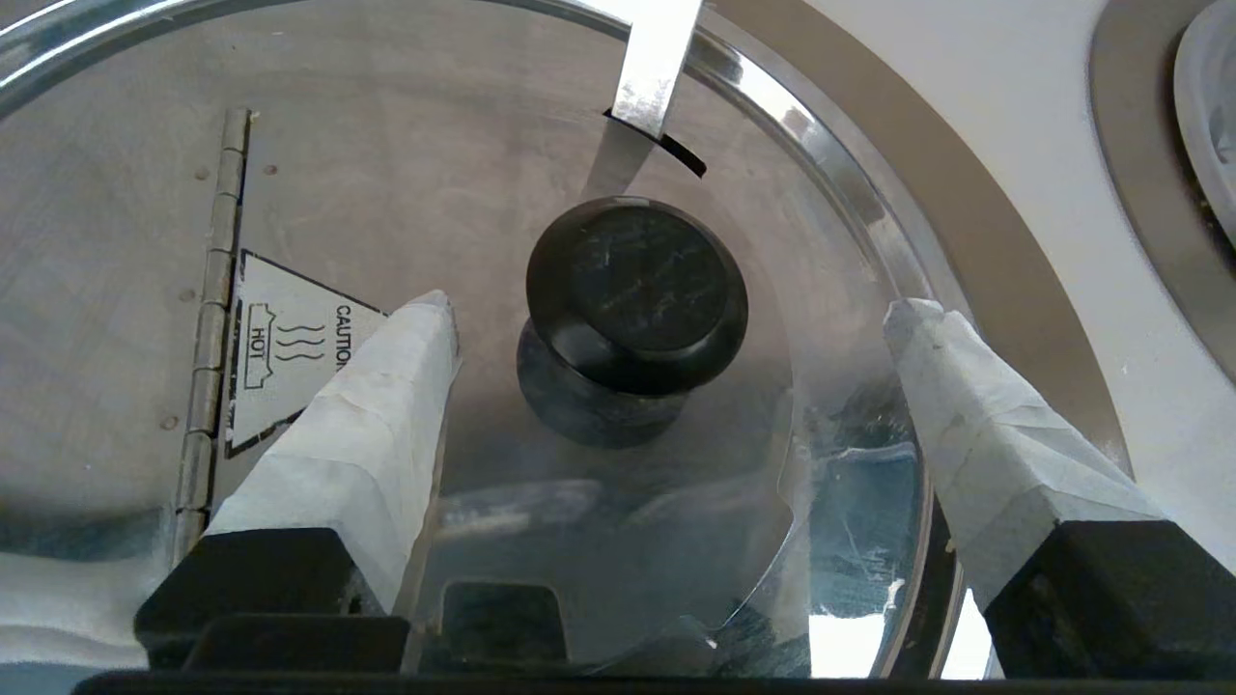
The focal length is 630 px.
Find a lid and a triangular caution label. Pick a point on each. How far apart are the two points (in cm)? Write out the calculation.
Lid: at (387, 173), depth ≈ 17.2 cm
Triangular caution label: at (289, 358), depth ≈ 14.7 cm
Difference in the image plane ≈ 5.3 cm
Depth difference = 17.2 − 14.7 = 2.5 cm
Total distance = √(difference in the image plane² + depth difference²) = √(5.3² + 2.5²) = 5.9 cm
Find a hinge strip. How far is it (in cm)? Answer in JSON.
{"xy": [208, 290], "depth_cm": 14.8}
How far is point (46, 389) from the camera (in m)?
0.129
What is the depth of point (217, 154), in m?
0.160
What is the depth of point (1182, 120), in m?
0.221
